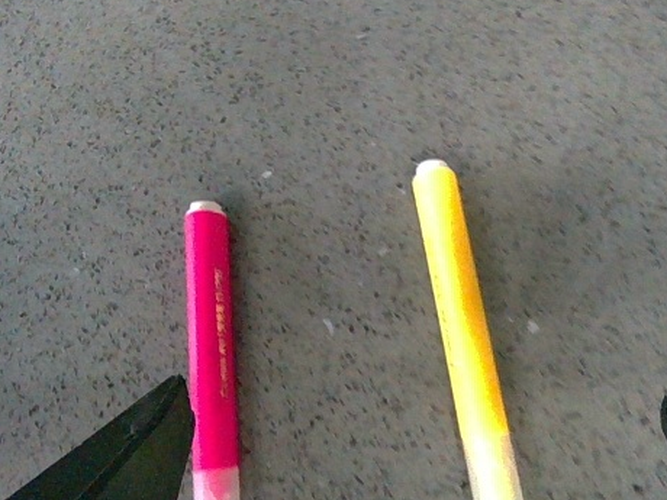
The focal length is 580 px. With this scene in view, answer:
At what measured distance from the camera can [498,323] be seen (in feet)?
0.635

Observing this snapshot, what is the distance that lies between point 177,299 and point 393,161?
0.324ft

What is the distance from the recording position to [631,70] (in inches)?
8.39

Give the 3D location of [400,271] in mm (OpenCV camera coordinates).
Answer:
(25, 8, 208)

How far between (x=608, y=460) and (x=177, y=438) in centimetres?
13.9

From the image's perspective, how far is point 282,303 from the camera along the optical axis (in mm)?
215

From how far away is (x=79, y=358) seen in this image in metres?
0.227

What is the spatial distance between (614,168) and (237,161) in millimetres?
145

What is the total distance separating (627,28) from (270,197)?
0.154m

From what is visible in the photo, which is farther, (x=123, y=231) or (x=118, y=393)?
(x=123, y=231)

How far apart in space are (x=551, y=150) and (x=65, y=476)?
189 millimetres

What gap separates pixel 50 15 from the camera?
29.4 cm

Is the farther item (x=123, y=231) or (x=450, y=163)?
(x=123, y=231)

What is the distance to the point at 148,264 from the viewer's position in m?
0.234

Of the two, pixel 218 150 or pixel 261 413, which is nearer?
pixel 261 413

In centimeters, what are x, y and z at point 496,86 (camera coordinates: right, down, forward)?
(6.4, -6.4, 22.4)

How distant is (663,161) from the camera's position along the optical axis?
0.652 ft

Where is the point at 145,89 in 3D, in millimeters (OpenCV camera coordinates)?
(-83, -72, 264)

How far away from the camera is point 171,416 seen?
0.305ft

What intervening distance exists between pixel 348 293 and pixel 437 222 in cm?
4.1

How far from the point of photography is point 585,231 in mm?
197
